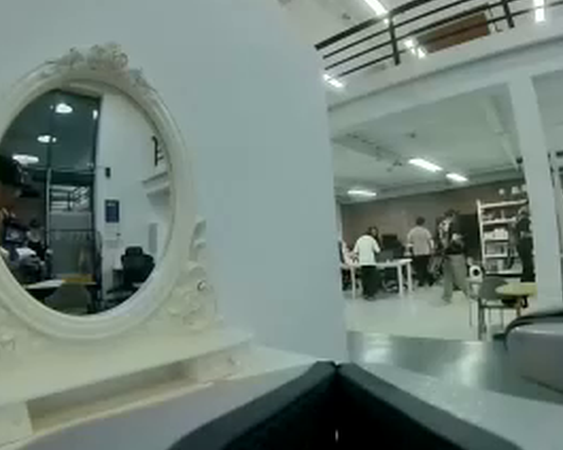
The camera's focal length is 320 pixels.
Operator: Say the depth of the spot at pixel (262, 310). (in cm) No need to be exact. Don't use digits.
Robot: One hundred eighteen centimetres
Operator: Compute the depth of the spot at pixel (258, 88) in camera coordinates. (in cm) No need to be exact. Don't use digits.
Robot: One hundred twenty-eight centimetres
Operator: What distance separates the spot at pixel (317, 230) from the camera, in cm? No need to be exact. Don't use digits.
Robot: One hundred forty-seven centimetres
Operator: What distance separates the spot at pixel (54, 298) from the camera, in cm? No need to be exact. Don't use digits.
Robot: Seventy-one centimetres
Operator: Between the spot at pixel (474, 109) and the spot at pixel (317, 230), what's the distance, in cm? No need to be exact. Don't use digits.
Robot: Two hundred ninety-seven centimetres
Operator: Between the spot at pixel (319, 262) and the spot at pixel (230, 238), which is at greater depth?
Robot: The spot at pixel (319, 262)
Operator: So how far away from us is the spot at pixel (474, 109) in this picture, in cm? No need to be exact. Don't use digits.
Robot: Three hundred fourteen centimetres
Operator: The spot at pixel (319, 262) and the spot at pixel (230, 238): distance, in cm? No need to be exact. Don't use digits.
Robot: Fifty centimetres
